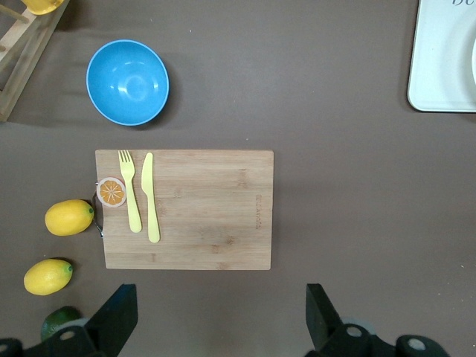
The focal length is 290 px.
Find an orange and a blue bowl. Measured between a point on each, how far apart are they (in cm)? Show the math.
Orange: pixel (109, 190), depth ≈ 53.8 cm
Blue bowl: pixel (126, 76), depth ≈ 50.2 cm
Offset across the image ≈ 20.6 cm
Depth offset = 53.8 − 50.2 = 3.6 cm
Straight-line distance = √(offset across the image² + depth offset²) = √(20.6² + 3.6²) = 20.9 cm
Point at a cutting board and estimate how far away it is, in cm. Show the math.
Pixel: (213, 193)
Opposite edges: (102, 209), (271, 210)
Apparent size = √((271 − 102)² + (210 − 209)²) = 169 px
Real size ≈ 32.3 cm
Distance = focal length × real size ÷ apparent size = 290 × 32.3 ÷ 169 = 55.4 cm
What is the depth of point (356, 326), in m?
0.10
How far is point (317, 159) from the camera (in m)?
0.54
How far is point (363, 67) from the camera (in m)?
0.51
